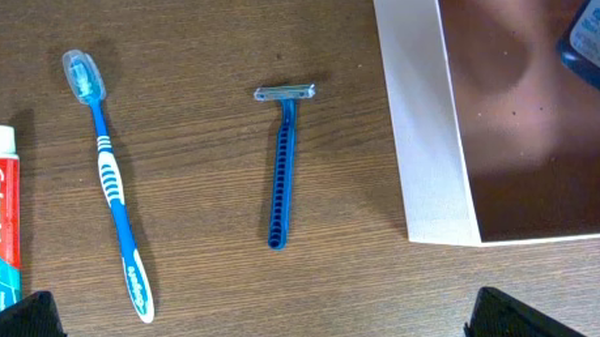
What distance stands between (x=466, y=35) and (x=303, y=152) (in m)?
0.16

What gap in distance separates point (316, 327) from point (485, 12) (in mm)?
271

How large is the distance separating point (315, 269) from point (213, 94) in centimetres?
14.4

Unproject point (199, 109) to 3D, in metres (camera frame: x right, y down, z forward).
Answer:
(-0.073, -0.043, 0.303)

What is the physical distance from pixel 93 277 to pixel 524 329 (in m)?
0.27

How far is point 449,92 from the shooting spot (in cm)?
22.5

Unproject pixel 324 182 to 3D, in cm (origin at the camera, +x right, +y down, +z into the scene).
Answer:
(1.7, 1.0, 30.6)

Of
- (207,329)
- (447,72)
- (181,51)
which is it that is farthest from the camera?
(181,51)

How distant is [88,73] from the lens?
0.28m

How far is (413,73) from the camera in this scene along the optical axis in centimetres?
26.9

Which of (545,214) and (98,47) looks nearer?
(98,47)

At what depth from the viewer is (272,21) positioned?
32.0cm

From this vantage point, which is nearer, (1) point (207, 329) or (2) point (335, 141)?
(1) point (207, 329)

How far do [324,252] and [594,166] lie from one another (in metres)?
0.21

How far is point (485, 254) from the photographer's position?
312 millimetres

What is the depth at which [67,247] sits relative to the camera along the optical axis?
0.910ft

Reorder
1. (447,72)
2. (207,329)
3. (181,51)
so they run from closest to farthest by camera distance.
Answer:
(447,72)
(207,329)
(181,51)

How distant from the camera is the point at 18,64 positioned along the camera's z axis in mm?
292

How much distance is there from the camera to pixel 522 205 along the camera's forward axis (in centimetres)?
32.0

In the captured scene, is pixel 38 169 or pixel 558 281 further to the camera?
pixel 558 281

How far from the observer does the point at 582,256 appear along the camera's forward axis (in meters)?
0.32

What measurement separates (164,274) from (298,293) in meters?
0.09

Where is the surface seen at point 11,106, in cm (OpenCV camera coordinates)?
(-20.7, -4.4, 28.7)
